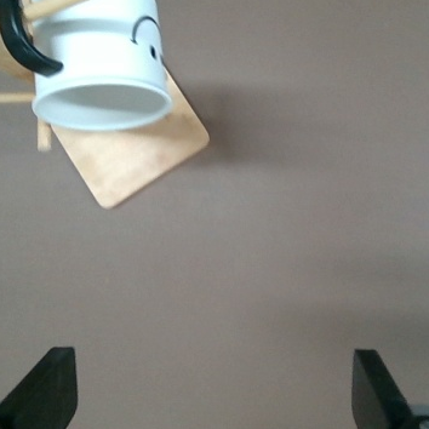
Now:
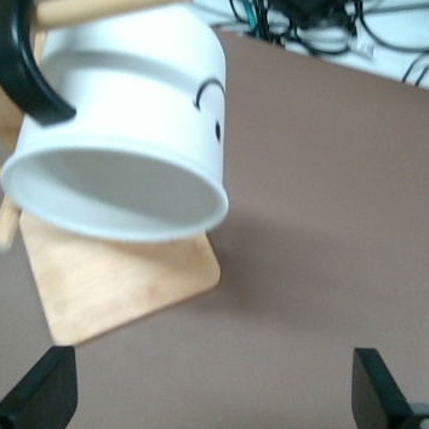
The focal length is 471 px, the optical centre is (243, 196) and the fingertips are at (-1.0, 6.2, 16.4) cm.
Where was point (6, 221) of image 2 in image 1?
[43, 132]
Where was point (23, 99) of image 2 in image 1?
[31, 65]
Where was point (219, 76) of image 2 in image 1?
[149, 12]
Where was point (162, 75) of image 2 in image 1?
[108, 28]
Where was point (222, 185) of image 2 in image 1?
[163, 89]
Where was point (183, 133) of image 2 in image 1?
[129, 63]
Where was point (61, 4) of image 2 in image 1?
[35, 7]
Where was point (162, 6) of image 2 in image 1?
out of view
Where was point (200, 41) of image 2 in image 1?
out of view
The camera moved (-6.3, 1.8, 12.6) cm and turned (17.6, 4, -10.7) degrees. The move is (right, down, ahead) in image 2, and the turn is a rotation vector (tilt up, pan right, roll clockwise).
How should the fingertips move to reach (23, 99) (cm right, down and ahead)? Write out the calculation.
Match in image 1: (31, 65)
Lens distortion: small
Without the rotation = (31, 65) rotated by (-17.6, -4, 10.7) degrees = (16, 171)
Parallax in y = 171 - 99 = 72 px
Pixels from centre = 171 - 196 = -25 px
Depth = (focal length × move down - pixels from centre × move ahead) / parallax = (471 × 1.8 - (-25) × 12.6) / 72 = (847.8 - (-315)) / 72 = 1162.8 / 72 = 16.1 cm
Right of the camera = (x - centre x) × depth / focal length = (23 - 243) × 16.1 / 471 = -7.5 cm
Down from the camera = (y - centre y) × depth / focal length = (99 - 196) × 16.1 / 471 = -3.3 cm
From the fingertips = (right, down, depth) - fingertips = (-7.5, -3.3, 16.1) - (-1.0, 6.2, 16.4) = (-6.5, -9.5, -0.3) cm
Between the fingers? no
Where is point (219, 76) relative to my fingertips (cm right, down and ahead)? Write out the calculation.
Match in image 1: (149, 12)
Lens distortion: small
Without the rotation = (149, 12) rotated by (-17.6, -4, 10.7) degrees = (143, 147)
Parallax in x = 143 - 219 = -76 px
Pixels from centre = 143 - 243 = -100 px
Depth = (focal length × move right - pixels from centre × move ahead) / parallax = (471 × (-6.3) - (-100) × 12.6) / (-76) = (-2967.3 - (-1260)) / (-76) = -1707.3 / (-76) = 22.5 cm
Right of the camera = (x - centre x) × depth / focal length = (219 - 243) × 22.5 / 471 = -1.1 cm
Down from the camera = (y - centre y) × depth / focal length = (76 - 196) × 22.5 / 471 = -5.7 cm
From the fingertips = (right, down, depth) - fingertips = (-1.1, -5.7, 22.5) - (-1.0, 6.2, 16.4) = (-0.1, -11.9, 6.1) cm
Between the fingers? no
